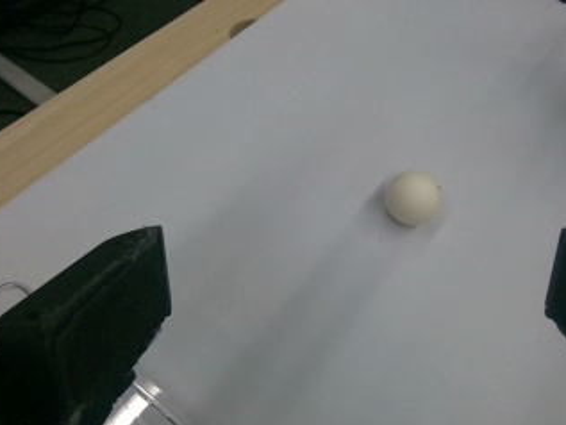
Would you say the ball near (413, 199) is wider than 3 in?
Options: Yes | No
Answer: No
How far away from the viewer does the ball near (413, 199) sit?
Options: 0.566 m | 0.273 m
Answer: 0.273 m
